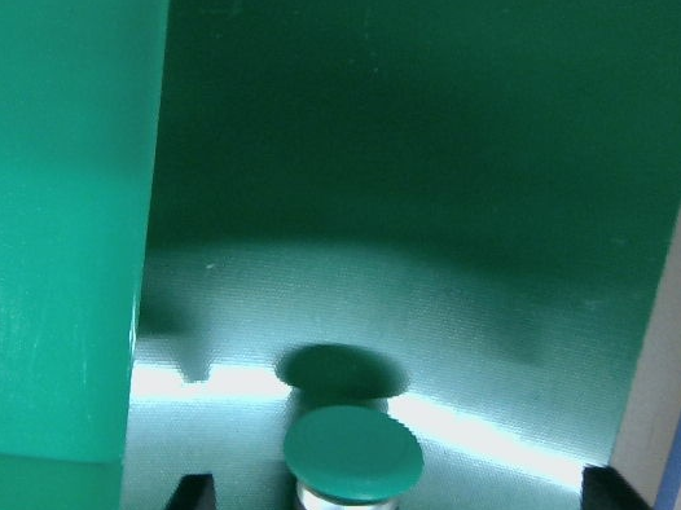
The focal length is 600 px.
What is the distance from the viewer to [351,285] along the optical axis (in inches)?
6.80

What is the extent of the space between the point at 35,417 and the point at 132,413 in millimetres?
101

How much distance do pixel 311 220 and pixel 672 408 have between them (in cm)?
19.8

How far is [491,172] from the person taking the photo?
0.548ft

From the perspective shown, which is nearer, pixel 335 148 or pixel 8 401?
pixel 335 148

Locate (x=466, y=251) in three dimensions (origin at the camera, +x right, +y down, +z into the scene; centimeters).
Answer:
(3.6, -0.1, 17.1)

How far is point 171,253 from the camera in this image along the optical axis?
6.69 inches

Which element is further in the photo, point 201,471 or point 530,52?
point 201,471

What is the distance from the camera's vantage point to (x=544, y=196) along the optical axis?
0.168 metres

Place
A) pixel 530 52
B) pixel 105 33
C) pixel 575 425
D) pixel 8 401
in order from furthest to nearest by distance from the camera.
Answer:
pixel 8 401
pixel 105 33
pixel 575 425
pixel 530 52

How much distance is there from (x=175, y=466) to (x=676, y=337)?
21.1 cm

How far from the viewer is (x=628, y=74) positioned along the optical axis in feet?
0.531

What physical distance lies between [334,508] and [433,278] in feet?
0.222

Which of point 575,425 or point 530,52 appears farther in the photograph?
point 575,425

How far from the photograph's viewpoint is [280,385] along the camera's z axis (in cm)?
17.8

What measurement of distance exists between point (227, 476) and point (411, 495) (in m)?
0.057

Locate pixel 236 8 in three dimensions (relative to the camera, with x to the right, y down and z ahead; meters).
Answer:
(-0.027, -0.064, 0.158)

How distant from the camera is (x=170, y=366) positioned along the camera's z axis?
17.7 centimetres

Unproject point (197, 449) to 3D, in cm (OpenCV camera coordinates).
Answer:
(-4.3, 5.9, 18.2)

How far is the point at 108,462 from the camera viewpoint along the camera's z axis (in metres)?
0.257

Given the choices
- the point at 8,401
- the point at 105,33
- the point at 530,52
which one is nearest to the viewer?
the point at 530,52

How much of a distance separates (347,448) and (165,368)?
0.193ft

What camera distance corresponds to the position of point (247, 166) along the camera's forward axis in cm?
16.6
